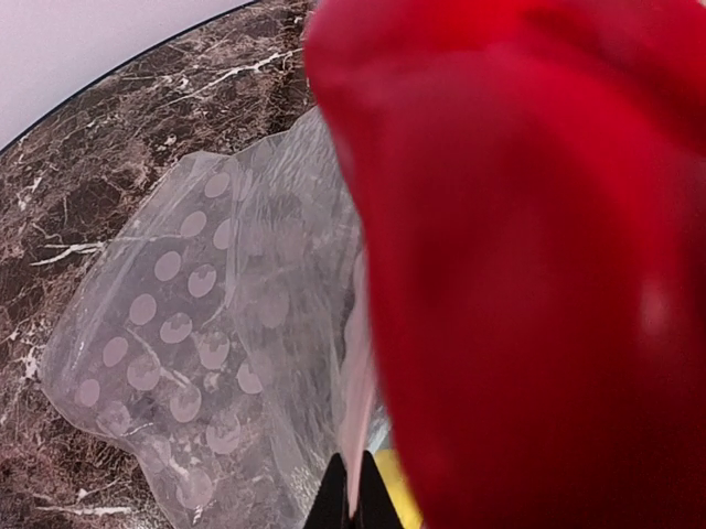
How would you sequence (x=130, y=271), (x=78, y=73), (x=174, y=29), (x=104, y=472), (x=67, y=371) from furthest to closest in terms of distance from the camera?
(x=174, y=29) → (x=78, y=73) → (x=130, y=271) → (x=67, y=371) → (x=104, y=472)

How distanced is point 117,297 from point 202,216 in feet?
0.341

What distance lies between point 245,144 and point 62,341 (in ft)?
0.875

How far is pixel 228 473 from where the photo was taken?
9.05 inches

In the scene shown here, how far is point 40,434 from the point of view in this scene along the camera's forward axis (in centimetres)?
21.0

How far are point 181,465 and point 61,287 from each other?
0.184 metres

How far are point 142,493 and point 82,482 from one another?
0.051m

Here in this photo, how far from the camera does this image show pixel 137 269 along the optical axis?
0.952 ft

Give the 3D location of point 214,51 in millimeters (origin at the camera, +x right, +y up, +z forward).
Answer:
(-181, 301, 451)

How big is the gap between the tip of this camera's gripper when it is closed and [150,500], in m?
0.224

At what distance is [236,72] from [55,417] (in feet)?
1.445

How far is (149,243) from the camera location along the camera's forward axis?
30.2 cm

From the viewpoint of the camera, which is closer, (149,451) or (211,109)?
(149,451)

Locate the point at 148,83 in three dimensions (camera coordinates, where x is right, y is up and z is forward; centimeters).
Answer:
(-24.7, 23.1, 39.6)

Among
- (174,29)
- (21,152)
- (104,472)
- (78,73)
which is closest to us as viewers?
(104,472)

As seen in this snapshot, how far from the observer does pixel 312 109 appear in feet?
1.406

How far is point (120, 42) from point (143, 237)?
326mm

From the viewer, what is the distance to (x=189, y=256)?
0.992ft

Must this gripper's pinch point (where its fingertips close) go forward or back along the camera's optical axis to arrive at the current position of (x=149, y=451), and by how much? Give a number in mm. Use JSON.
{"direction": "forward", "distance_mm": 138}

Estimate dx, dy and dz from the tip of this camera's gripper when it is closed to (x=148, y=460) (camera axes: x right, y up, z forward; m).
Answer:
(-0.146, -0.089, 0.135)

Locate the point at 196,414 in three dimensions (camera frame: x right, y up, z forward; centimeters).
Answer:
(-10.7, -10.8, 24.7)

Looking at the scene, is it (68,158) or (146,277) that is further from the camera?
(68,158)

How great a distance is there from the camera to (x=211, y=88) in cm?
41.4

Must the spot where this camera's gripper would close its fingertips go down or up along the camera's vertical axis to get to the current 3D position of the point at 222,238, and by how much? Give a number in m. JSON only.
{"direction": "up", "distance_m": 0.077}

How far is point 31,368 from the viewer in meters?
0.230

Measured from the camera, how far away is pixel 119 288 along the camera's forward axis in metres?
0.280

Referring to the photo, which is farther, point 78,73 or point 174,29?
point 174,29
